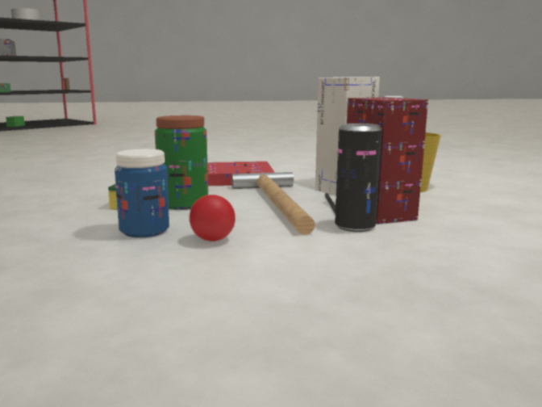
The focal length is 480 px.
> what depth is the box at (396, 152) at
Depth: 644 millimeters.
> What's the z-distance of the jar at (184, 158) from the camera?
The depth is 701 millimeters.
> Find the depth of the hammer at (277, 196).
I'd estimate 719 millimeters.
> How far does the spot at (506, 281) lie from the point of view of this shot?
It's 484 millimeters away.
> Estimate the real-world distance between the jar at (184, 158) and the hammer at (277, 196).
They're about 149 millimeters apart.
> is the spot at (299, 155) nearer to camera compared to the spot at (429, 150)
No.
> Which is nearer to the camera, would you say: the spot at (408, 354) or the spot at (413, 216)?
That's the spot at (408, 354).
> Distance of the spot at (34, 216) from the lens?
Around 682 millimeters.
